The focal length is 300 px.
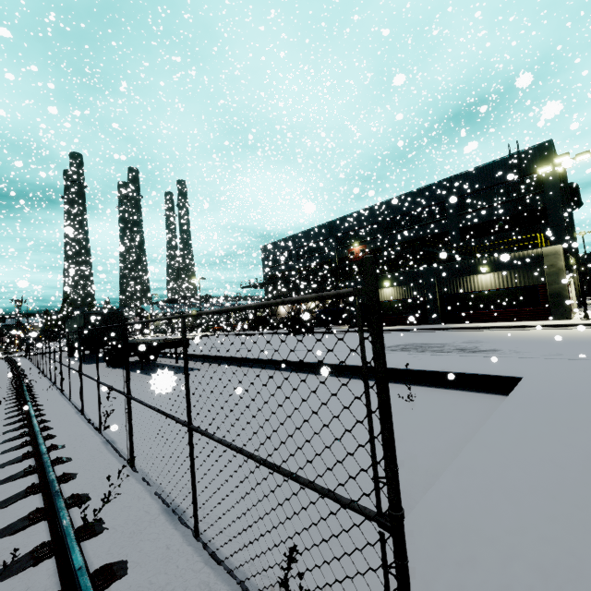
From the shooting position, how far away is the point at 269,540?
105 inches

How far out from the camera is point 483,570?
203cm

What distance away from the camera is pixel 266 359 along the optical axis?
13.4m

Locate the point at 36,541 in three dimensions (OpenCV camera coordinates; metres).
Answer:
(-2.42, 2.30, 2.76)

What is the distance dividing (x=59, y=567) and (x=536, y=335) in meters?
18.9

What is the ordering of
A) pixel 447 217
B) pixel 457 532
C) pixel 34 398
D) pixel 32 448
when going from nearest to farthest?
pixel 457 532
pixel 32 448
pixel 34 398
pixel 447 217

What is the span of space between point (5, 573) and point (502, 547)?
12.9ft

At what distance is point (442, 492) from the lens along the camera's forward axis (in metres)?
2.89

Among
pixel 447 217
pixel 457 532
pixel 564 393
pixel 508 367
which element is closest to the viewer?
pixel 457 532

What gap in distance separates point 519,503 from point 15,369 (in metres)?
25.2

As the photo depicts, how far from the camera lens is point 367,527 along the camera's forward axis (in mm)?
2752

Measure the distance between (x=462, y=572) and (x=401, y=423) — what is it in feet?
13.2

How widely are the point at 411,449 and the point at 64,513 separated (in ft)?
15.0

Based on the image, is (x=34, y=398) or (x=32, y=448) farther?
(x=34, y=398)

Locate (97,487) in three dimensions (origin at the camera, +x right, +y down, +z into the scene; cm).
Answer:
(-242, 234, 361)

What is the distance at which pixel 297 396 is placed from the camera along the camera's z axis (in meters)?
8.48

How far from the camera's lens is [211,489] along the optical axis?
354cm

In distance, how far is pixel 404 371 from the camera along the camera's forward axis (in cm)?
877

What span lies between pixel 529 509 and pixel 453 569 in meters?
1.05

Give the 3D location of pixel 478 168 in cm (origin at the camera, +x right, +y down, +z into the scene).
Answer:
(1832, -1269, 2953)

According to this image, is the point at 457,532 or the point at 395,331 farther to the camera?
the point at 395,331

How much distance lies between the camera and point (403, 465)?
432 cm

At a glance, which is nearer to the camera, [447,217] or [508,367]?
[508,367]
